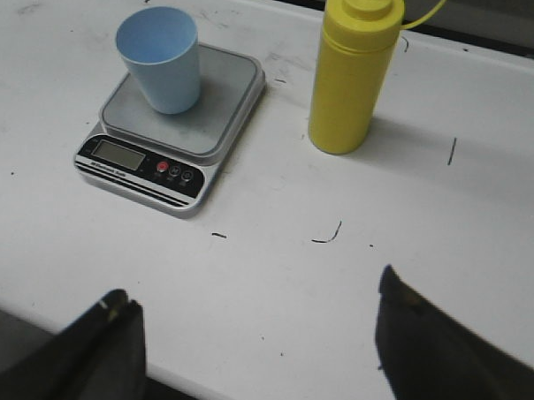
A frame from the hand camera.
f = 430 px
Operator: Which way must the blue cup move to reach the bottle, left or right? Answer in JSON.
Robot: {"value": "right"}
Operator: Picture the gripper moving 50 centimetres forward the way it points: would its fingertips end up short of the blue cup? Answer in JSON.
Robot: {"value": false}
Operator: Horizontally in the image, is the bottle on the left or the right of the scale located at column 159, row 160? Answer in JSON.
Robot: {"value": "right"}
